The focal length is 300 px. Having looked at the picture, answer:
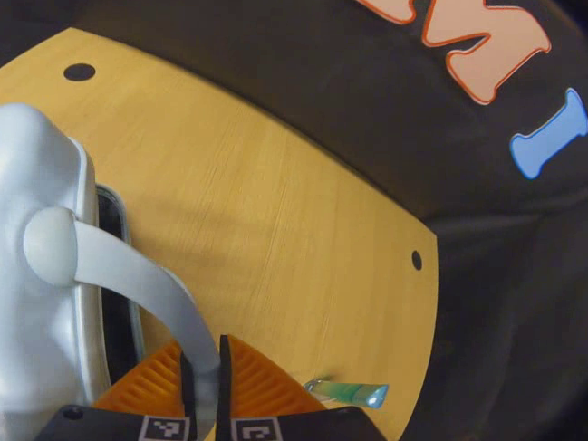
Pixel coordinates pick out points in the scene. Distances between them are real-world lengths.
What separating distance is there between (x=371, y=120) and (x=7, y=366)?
22.77 inches

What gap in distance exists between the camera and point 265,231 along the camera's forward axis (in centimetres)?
44.7

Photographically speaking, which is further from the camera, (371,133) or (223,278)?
(371,133)

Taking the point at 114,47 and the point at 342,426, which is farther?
the point at 114,47

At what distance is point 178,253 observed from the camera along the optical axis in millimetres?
345

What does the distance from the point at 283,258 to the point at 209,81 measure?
394 millimetres

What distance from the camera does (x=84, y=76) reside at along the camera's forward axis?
0.329 meters

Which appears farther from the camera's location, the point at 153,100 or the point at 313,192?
the point at 313,192

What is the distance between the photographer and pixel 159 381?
8.5cm

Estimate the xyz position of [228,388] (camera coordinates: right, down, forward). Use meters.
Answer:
(-0.019, 0.071, 0.088)

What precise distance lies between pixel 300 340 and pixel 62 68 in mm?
652

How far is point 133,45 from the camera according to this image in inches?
15.57

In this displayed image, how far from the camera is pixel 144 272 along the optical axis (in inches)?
3.91

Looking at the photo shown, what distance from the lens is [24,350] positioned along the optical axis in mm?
64

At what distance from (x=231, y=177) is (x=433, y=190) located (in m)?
0.461

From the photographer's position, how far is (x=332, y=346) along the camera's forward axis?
1.506 ft

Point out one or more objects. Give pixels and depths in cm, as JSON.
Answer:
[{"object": "small teal skin care bottle", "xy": [350, 392], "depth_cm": 32.4}, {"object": "wooden table", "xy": [269, 207], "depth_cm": 46.9}]

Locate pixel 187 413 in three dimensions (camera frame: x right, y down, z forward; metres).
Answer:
(-0.029, 0.073, 0.071)
